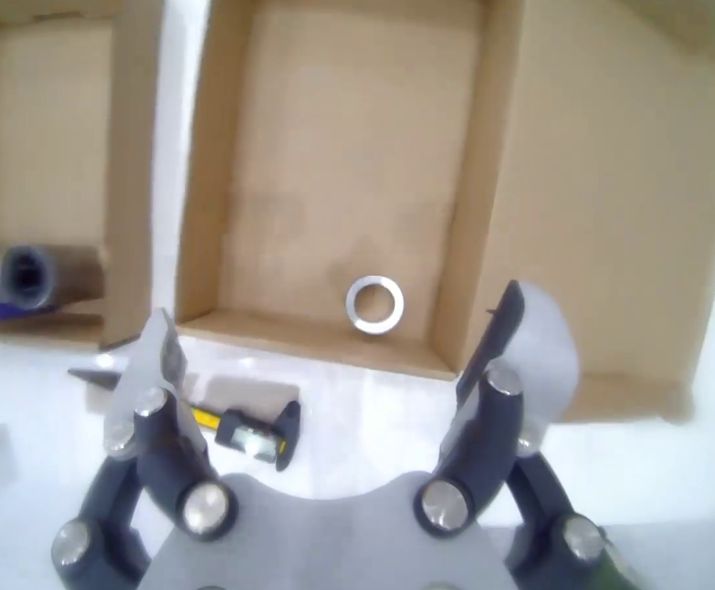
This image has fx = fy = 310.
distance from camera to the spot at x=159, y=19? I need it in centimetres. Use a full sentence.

The spot at x=159, y=19 lies at roughly 25.1 cm from the camera.

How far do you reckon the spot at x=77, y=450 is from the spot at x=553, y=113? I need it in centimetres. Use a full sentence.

The 3D distance between the spot at x=77, y=450 and the spot at x=553, y=113 comes to 52.2 cm.

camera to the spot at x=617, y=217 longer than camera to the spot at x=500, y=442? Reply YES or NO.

YES

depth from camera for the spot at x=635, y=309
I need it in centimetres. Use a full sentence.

The depth of the spot at x=635, y=309 is 27.2 cm.

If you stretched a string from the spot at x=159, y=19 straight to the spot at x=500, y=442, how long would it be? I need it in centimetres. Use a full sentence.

The real-world distance between the spot at x=159, y=19 and the spot at x=500, y=442 is approximately 39.0 cm.

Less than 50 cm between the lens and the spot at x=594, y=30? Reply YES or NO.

YES

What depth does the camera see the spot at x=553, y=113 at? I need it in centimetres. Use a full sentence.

The spot at x=553, y=113 lies at roughly 22.2 cm from the camera.

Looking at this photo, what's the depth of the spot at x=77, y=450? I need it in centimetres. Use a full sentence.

The spot at x=77, y=450 appears at a camera distance of 29.3 cm.

